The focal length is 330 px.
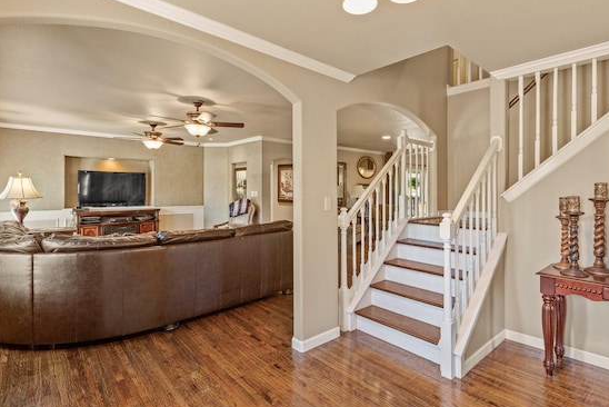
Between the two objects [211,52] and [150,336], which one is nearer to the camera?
[211,52]

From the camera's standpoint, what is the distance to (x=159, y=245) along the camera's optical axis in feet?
10.6

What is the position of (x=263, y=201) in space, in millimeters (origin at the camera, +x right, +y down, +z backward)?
(-882, -43, -7333)

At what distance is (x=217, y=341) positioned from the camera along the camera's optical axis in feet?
9.77

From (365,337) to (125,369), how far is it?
194 centimetres

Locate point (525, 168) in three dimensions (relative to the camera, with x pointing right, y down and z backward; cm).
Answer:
(211, -34, -305)

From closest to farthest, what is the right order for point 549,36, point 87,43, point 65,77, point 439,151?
point 549,36 < point 87,43 < point 65,77 < point 439,151

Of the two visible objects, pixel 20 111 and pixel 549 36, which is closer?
pixel 549 36

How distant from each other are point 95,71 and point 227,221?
15.9 feet

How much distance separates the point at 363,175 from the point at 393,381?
6906 millimetres

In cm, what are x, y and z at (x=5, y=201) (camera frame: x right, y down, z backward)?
(-515, -4, -591)

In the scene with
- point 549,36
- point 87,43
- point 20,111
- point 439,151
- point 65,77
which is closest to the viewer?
point 549,36

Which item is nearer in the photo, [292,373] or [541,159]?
[292,373]

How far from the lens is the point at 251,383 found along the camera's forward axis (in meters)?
2.33

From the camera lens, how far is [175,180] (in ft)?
26.2

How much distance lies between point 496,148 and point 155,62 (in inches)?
128

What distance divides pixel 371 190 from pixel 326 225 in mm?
637

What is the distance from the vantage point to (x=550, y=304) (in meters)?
2.28

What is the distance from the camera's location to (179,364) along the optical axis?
261 cm

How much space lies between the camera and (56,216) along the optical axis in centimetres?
650

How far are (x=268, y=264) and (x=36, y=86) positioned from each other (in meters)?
3.38

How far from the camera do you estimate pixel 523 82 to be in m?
3.04

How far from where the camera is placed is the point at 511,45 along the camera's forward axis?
2372mm
